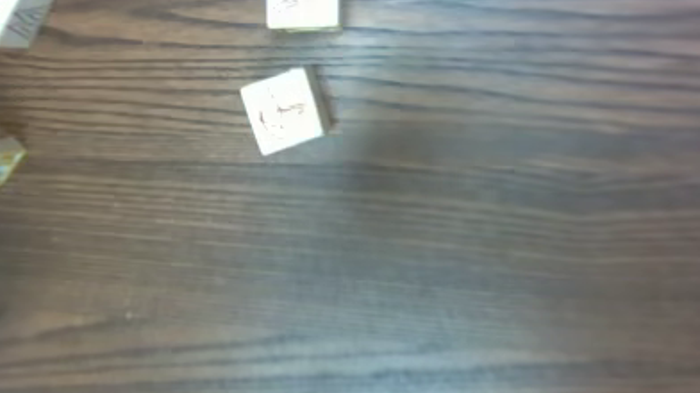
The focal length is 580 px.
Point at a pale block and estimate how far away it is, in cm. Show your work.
Location: (283, 104)
Opposite edges: (250, 122), (319, 98)
Apparent size = sqrt((319 - 250)^2 + (122 - 98)^2) = 73 px
Actual size: about 3.2 cm
Depth = focal length * actual size / apparent size = 580 * 3.2 / 73 = 25.4 cm
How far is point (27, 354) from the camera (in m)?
0.354
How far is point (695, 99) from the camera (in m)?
0.241
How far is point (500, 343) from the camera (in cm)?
28.9
